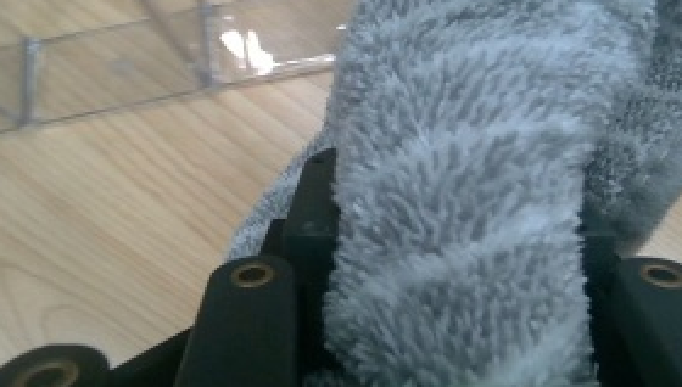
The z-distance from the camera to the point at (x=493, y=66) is 74 mm.
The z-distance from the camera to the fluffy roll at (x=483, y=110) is 73 mm.
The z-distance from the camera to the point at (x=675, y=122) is 78 mm.
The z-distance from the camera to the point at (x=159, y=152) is 221 mm.
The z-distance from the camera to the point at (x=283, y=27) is 230 mm.
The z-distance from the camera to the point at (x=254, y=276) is 75 mm.
